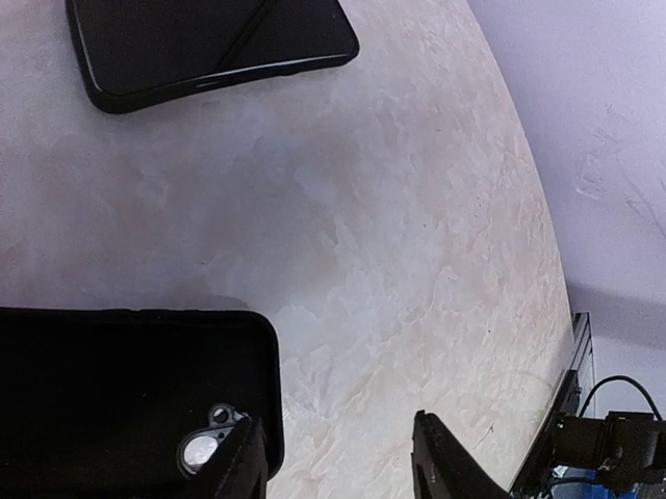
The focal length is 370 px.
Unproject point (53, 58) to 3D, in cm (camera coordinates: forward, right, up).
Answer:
(10.4, -11.4, 7.8)

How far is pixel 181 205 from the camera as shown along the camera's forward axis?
138mm

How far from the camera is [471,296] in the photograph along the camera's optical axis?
0.257 metres

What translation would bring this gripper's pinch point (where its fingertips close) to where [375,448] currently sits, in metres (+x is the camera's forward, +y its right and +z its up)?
(0.092, 0.022, -0.061)

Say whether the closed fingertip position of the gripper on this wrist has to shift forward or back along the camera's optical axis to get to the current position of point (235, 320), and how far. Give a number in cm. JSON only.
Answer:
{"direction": "forward", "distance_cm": 4.8}

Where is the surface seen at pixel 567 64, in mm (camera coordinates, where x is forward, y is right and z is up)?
(354, 292, 232)

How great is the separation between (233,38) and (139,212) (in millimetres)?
89

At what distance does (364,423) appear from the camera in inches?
7.23

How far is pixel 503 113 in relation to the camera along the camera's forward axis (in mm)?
338

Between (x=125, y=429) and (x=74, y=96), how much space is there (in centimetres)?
13.0

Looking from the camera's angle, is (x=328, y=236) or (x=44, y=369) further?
(x=328, y=236)

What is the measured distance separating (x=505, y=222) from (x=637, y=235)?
26.6cm

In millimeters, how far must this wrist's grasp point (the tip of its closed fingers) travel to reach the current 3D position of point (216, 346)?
65

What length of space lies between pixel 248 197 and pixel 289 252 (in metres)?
0.031

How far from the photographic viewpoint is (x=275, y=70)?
15.9cm

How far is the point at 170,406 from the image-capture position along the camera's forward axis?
122 mm

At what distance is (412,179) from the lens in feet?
0.745

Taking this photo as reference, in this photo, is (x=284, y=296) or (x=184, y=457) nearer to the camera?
(x=184, y=457)

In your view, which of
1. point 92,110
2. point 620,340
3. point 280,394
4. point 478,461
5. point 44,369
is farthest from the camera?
point 620,340

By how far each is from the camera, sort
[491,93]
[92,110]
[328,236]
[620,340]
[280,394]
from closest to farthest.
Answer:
[92,110], [280,394], [328,236], [491,93], [620,340]

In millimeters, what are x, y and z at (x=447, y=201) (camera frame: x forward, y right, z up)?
(249, 80, 35)

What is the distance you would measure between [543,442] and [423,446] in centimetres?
36.3

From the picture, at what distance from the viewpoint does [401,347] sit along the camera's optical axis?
206mm

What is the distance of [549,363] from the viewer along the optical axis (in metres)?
0.359

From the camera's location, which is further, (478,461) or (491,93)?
(491,93)

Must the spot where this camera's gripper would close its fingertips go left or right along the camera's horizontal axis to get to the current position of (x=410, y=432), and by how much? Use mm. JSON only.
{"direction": "right", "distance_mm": 46}

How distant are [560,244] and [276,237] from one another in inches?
18.62
